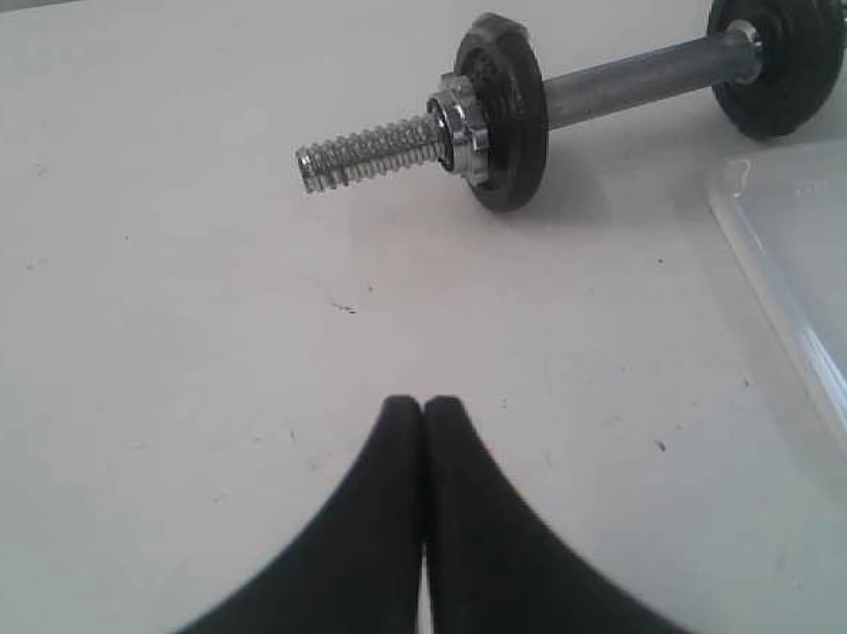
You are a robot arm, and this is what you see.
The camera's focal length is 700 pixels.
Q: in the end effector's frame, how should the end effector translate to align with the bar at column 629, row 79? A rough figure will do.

right 11cm, up 3cm

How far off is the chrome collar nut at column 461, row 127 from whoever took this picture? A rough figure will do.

33cm

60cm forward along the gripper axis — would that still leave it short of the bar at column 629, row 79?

nope

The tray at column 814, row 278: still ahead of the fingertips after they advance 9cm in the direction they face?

yep

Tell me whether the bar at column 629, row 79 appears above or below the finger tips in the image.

above

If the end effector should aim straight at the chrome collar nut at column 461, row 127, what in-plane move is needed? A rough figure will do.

right 2cm, up 2cm

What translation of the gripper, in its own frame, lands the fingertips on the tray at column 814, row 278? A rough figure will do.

right 17cm, down 4cm, forward 18cm

